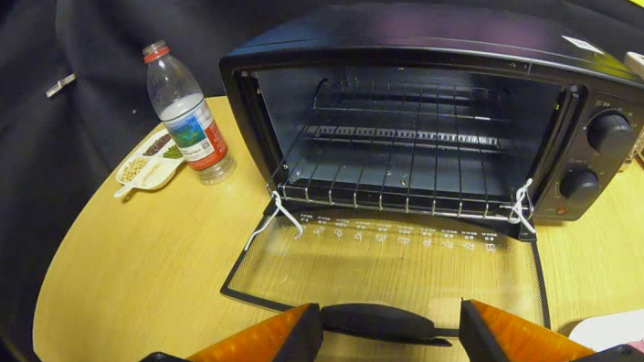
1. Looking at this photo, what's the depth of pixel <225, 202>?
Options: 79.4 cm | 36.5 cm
36.5 cm
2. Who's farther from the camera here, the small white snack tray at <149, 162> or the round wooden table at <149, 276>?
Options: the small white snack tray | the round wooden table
the small white snack tray
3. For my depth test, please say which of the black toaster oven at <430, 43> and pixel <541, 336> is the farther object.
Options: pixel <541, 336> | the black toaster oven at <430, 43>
the black toaster oven at <430, 43>
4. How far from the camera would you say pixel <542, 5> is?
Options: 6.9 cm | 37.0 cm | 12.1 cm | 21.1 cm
37.0 cm
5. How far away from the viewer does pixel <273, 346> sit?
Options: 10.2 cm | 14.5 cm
10.2 cm
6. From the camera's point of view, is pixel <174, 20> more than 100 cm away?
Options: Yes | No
No
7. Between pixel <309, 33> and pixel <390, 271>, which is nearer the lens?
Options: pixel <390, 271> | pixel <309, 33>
pixel <309, 33>
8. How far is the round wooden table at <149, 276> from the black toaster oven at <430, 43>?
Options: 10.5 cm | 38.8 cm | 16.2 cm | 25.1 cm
38.8 cm
